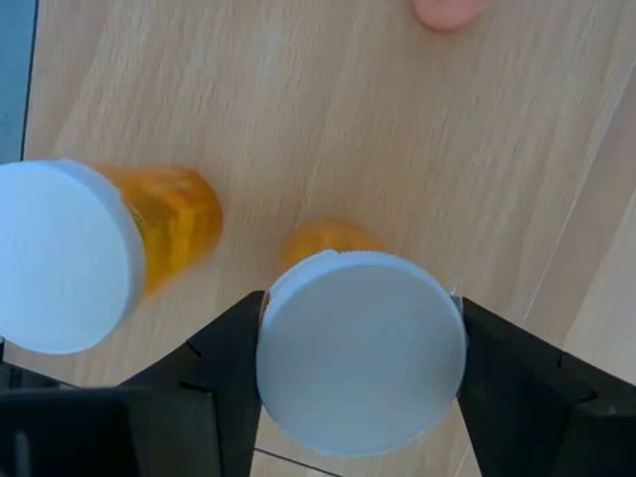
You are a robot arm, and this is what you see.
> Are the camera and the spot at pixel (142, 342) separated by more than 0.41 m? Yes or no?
No.
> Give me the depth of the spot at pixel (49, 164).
0.09 m.
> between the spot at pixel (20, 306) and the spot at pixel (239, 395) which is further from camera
The spot at pixel (20, 306).
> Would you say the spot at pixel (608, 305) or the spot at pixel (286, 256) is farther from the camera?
The spot at pixel (608, 305).
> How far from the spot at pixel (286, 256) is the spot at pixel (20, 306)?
0.08 m.
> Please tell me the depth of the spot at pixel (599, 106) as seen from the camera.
0.13 m.
